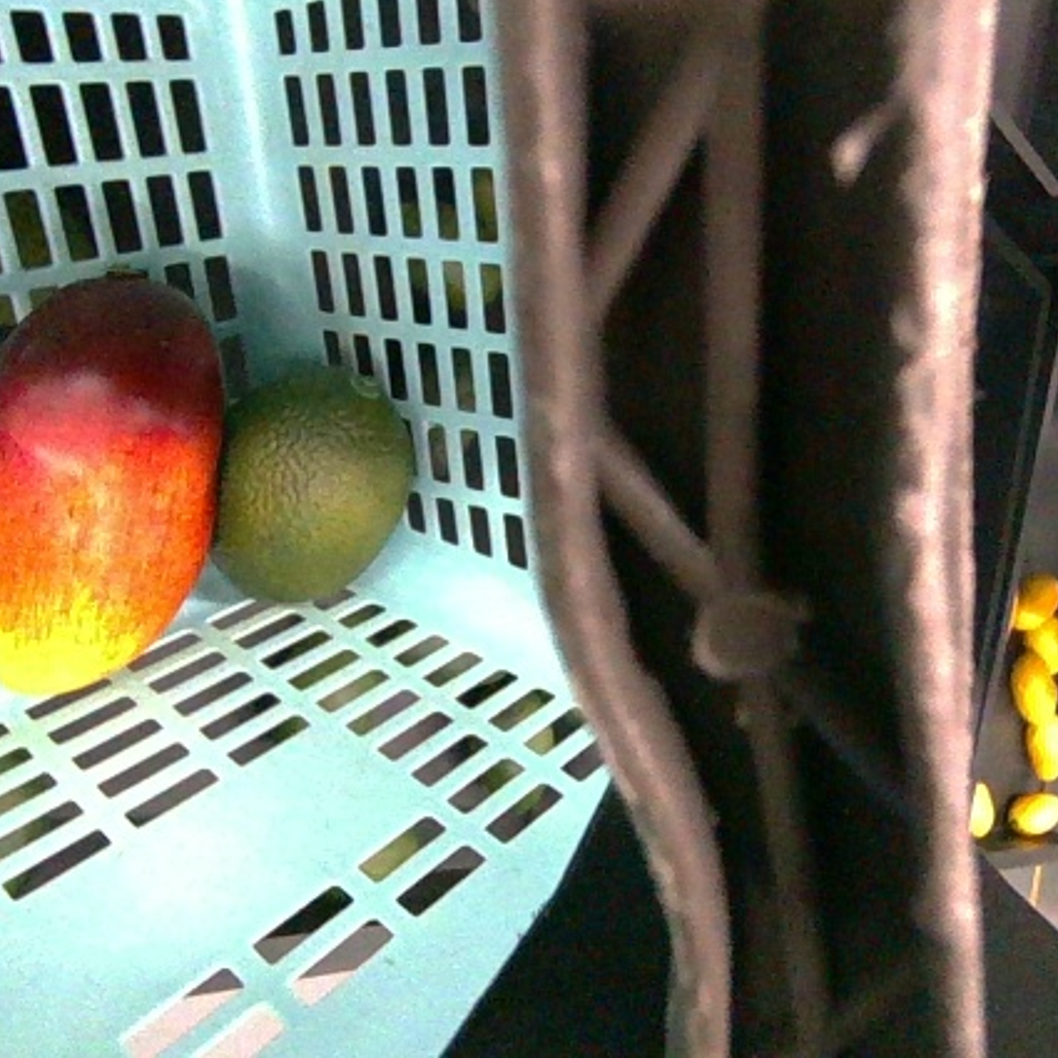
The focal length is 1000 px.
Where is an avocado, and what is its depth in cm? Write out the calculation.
Pixel: (309, 484)
Endpoints: (305, 601), (326, 366)
Size in pixels = sqrt((326 - 305)^2 + (601 - 366)^2) = 236 px
True size: about 7.1 cm
Depth = focal length * true size / size in pixels = 1000 * 7.1 / 236 = 30.1 cm
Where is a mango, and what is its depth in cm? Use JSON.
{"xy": [93, 474], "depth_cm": 23.4}
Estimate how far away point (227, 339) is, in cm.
31.5
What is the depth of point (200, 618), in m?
0.326
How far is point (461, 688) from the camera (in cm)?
30.0
